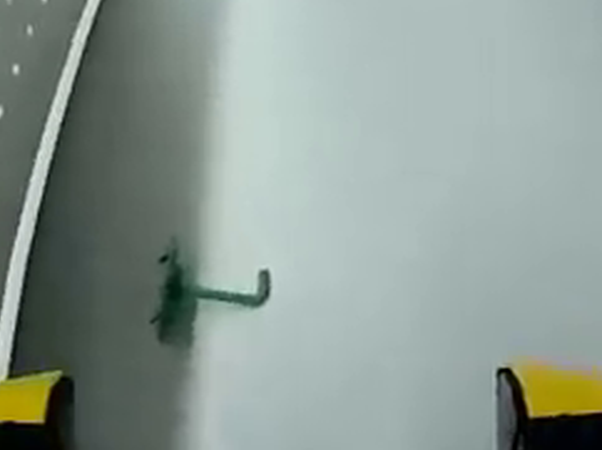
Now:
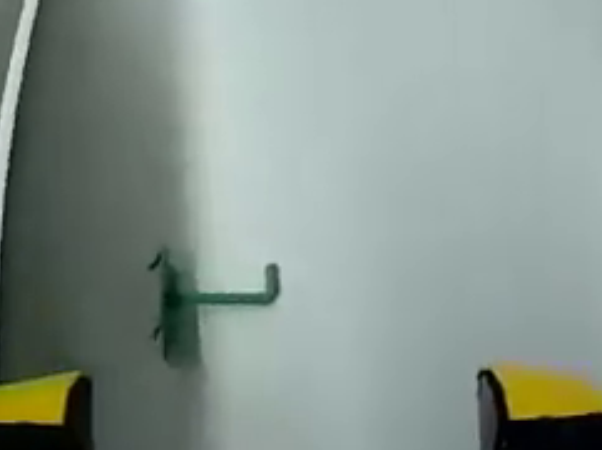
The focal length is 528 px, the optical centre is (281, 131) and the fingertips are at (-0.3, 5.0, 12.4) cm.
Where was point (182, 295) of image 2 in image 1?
[183, 287]
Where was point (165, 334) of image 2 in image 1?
[162, 322]
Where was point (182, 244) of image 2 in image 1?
[190, 243]
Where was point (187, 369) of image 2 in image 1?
[180, 354]
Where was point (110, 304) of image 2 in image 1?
[120, 291]
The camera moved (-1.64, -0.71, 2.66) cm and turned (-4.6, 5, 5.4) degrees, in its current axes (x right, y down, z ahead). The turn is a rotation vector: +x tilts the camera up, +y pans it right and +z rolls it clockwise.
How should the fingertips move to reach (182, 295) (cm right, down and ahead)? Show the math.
Match in image 1: (183, 287)
Lens distortion: small
Without the rotation = (183, 287) rotated by (4.6, -5, -5.4) degrees = (150, 255)
Parallax in y = 255 - 295 = -40 px
Pixels from centre = 255 - 131 = 124 px
Depth = (focal length * move down - pixels from centre * move ahead) / parallax = (528 * (-0.71) - 124 * 2.66) / (-40) = (-374.88 - 329.84) / (-40) = -704.72 / (-40) = 17.6 cm
Right of the camera ~ -3.5 cm
Down from the camera ~ 5.7 cm
Offset = (right, down, depth) - fingertips = (-3.5, 5.7, 17.6) - (-0.3, 5.0, 12.4) = (-3.2, 0.7, 5.2) cm
Would the fingertips close on that exact spot? no
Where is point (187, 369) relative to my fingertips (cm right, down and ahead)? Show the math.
Match in image 1: (180, 354)
Lens distortion: large, but it has little effect on this depth
Without the rotation = (180, 354) rotated by (4.6, -5, -5.4) degrees = (155, 320)
Parallax in y = 320 - 369 = -49 px
Pixels from centre = 320 - 131 = 189 px
Depth = (focal length * move down - pixels from centre * move ahead) / parallax = (528 * (-0.71) - 189 * 2.66) / (-49) = (-374.88 - 502.74) / (-49) = -877.62 / (-49) = 17.9 cm
Right of the camera ~ -3.5 cm
Down from the camera ~ 8.8 cm
Offset = (right, down, depth) - fingertips = (-3.5, 8.8, 17.9) - (-0.3, 5.0, 12.4) = (-3.2, 3.8, 5.5) cm
Would the fingertips close on that exact spot? no
